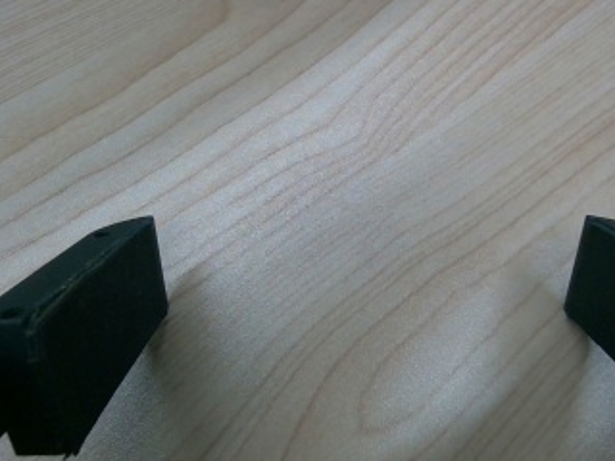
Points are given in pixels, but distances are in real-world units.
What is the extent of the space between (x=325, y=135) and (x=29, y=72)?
0.065m

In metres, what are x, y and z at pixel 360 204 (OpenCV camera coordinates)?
(0.010, -0.005, 0.075)

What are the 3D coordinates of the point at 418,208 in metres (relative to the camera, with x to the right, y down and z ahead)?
(0.020, -0.004, 0.074)

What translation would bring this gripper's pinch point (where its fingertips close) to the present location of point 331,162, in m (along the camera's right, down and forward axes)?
(-0.012, -0.015, -0.032)

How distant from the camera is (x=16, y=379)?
0.041 meters

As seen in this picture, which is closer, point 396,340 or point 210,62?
point 396,340

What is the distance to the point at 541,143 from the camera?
79 millimetres

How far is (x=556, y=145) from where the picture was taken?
0.079 m

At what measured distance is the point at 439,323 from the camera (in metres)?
0.067

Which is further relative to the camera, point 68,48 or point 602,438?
point 68,48

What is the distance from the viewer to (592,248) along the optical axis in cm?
5.7

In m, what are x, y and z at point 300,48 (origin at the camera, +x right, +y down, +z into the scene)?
(-0.001, -0.039, 0.090)

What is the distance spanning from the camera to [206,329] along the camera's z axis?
2.66 inches

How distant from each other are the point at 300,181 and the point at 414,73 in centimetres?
3.5

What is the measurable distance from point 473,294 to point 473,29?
61 millimetres

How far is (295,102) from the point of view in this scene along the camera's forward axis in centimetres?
8.4

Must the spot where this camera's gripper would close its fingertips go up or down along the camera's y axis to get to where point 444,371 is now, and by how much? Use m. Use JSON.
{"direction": "down", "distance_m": 0.020}

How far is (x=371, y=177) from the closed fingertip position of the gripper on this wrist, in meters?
0.036

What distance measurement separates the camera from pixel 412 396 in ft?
0.206

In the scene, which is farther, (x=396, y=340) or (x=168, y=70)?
(x=168, y=70)

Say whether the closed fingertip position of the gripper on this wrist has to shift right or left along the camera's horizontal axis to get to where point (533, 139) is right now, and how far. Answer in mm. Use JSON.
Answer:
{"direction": "right", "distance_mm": 28}

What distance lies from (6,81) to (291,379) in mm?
85

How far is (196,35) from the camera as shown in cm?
9.3

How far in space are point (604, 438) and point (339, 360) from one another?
41mm

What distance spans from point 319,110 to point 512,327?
5.3cm
